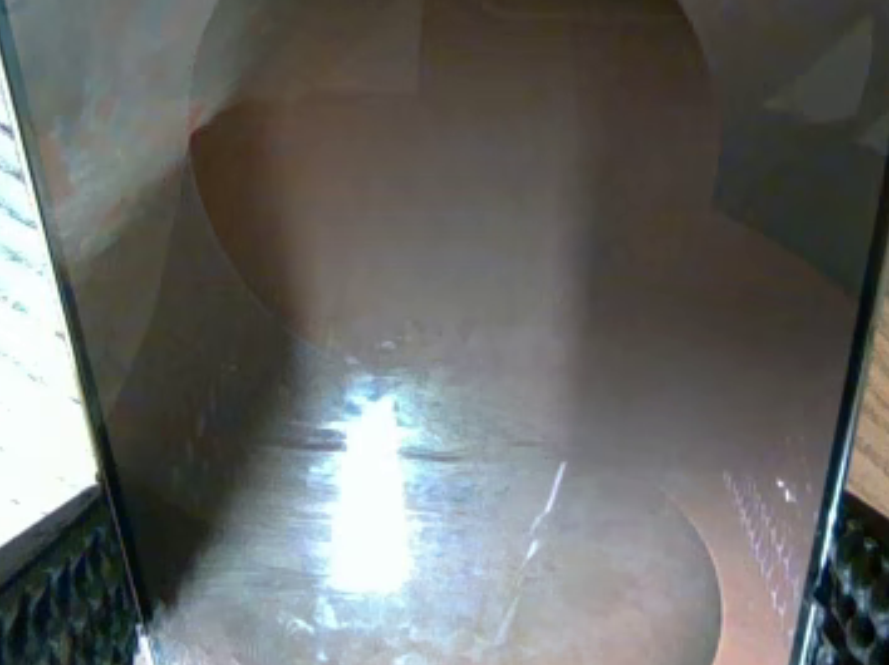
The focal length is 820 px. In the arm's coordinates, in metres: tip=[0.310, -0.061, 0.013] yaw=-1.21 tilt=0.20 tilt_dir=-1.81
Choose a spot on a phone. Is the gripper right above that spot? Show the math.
Phone: pixel (468, 58)
Spot straight below the gripper: (480, 535)
Gap right in the image ≈ -0.001 m
Gap up in the image ≈ 0.057 m
Image right, in the arm's axes = (cos(yaw), sin(yaw)) = (cos(-1.21), sin(-1.21)) = (0.353, -0.936)
Image up, in the arm's axes = (-sin(yaw), cos(yaw)) = (0.936, 0.353)
Move = gap right * image right + gap up * image up = -0.001 * (0.353, -0.936) + 0.057 * (0.936, 0.353) = (0.053, 0.021) m
Goal = tip + move = (0.310, -0.061) + (0.053, 0.021) = (0.363, -0.040) m
Length of the move = sqrt(0.053^2 + 0.021^2) = 0.057 m
Lined up (within 0.02 m)? 0.057 >= 0.02, so no
